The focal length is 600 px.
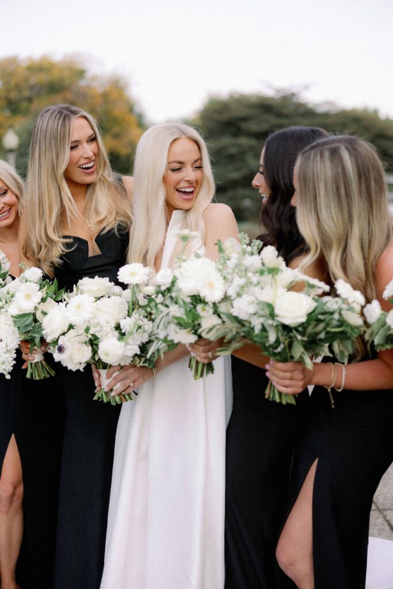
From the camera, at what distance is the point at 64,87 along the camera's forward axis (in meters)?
28.4

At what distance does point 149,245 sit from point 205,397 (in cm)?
87

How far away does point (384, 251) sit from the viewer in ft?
8.12

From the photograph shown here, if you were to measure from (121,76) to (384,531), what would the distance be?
96.2 ft

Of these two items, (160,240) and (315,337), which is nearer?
(315,337)

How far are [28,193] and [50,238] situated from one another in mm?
357

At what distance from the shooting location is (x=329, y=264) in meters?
2.49

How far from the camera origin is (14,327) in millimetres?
3037

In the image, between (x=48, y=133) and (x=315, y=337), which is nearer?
(x=315, y=337)

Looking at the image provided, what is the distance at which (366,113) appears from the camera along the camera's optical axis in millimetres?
22141

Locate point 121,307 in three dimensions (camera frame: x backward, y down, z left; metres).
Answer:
(-2.79, 0.06, 0.35)

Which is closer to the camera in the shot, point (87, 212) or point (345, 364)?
point (345, 364)

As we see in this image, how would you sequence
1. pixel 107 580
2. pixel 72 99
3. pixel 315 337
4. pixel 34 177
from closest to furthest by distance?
pixel 315 337
pixel 107 580
pixel 34 177
pixel 72 99

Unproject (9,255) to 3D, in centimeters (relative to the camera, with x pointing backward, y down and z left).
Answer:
(-383, -25, 120)

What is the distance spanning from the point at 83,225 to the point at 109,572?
6.40 feet

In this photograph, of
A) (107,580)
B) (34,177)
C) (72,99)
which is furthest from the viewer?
(72,99)

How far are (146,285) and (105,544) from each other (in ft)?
4.85

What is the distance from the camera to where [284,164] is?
124 inches

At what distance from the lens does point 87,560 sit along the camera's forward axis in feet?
10.8

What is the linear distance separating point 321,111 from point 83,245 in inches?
801

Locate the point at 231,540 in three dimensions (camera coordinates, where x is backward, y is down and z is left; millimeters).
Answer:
(-2994, 1237, -176)

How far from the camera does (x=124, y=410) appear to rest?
10.8 ft

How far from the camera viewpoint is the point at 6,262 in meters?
3.45
